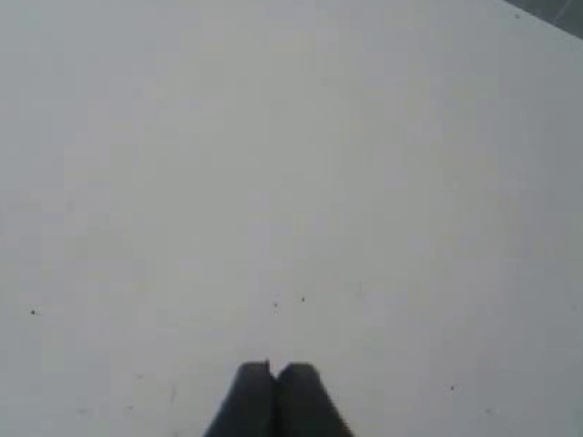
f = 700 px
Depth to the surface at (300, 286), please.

About 0.331 metres

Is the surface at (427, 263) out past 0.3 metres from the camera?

Yes

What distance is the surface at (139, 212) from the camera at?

About 0.327 metres

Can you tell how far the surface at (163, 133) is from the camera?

About 0.369 metres

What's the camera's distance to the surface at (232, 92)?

About 0.415 metres

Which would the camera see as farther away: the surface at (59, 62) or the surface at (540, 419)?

The surface at (59, 62)

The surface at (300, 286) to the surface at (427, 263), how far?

About 0.080 metres

